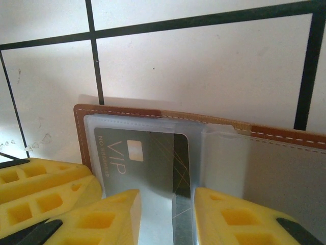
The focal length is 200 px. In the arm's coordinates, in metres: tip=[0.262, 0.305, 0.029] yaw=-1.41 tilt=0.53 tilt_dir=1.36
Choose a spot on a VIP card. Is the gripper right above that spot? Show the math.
VIP card: pixel (147, 158)
Spot straight below the gripper: (173, 191)
Offset right in the image ≈ -0.013 m
Offset up in the image ≈ 0.015 m
Image right, in the arm's axes = (cos(yaw), sin(yaw)) = (cos(-1.41), sin(-1.41)) = (0.160, -0.987)
Image up, in the arm's axes = (-sin(yaw), cos(yaw)) = (0.987, 0.160)
Move = offset right * image right + offset up * image up = -0.013 * (0.160, -0.987) + 0.015 * (0.987, 0.160) = (0.013, 0.015) m
Goal = tip + move = (0.262, 0.305) + (0.013, 0.015) = (0.275, 0.320) m
Distance to move = sqrt(0.013^2 + 0.015^2) = 0.01985 m
Lined up (within 0.02 m)? 0.01985 < 0.02, so yes
